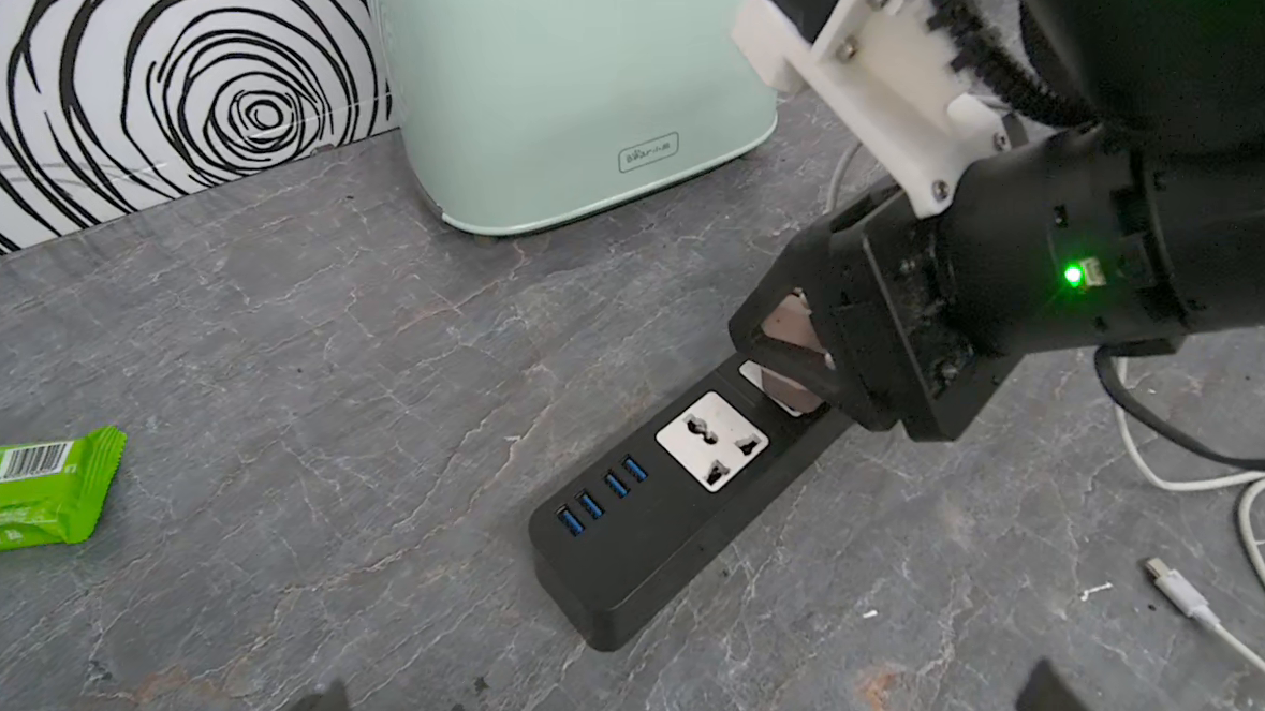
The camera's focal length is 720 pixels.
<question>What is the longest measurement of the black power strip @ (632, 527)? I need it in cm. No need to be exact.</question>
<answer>11 cm</answer>
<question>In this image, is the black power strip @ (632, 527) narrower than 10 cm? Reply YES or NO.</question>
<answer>YES</answer>
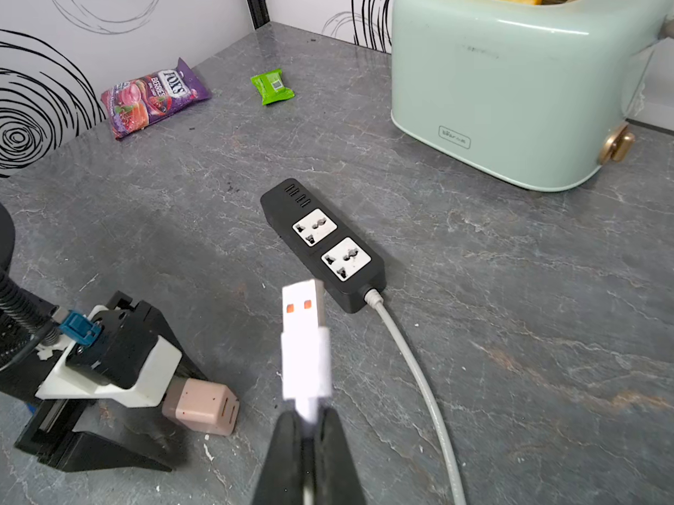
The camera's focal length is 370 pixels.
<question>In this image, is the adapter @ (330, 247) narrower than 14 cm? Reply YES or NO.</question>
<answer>YES</answer>
